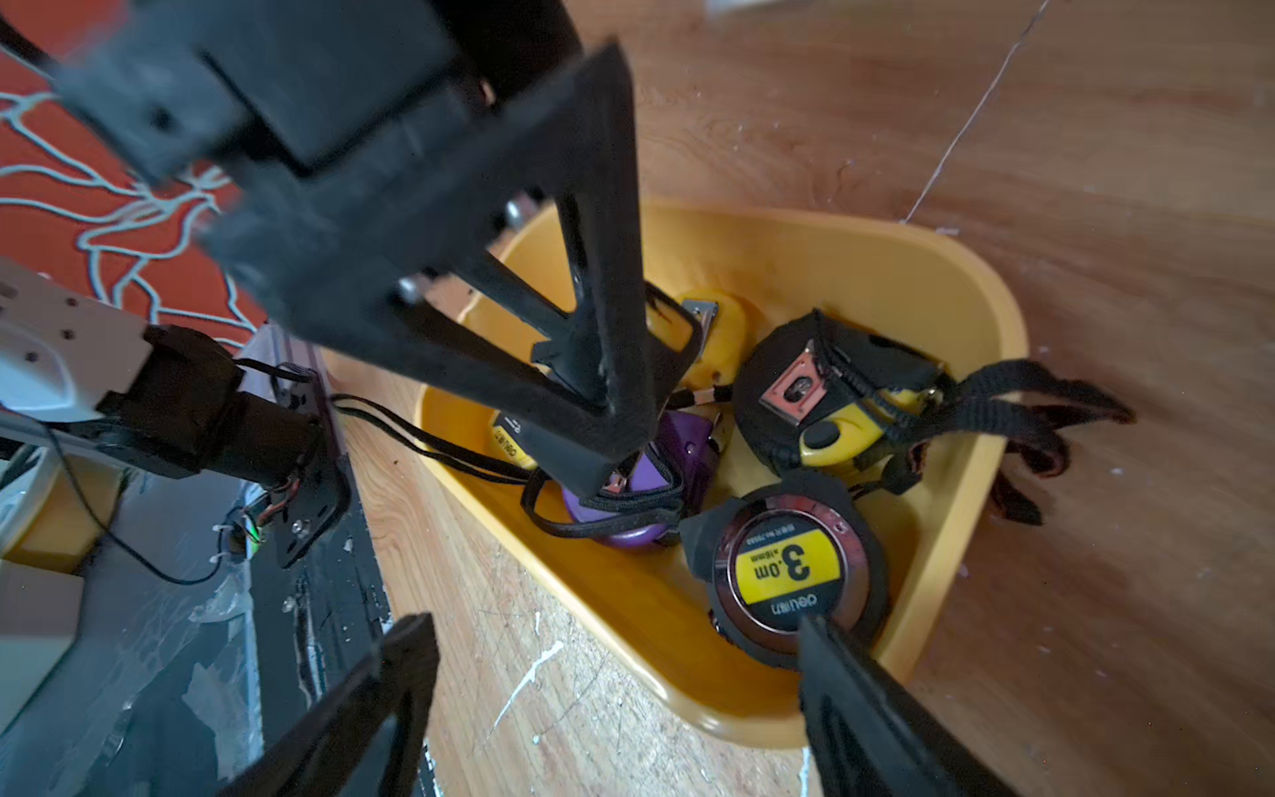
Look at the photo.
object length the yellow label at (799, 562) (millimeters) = 34
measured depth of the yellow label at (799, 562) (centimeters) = 14.6
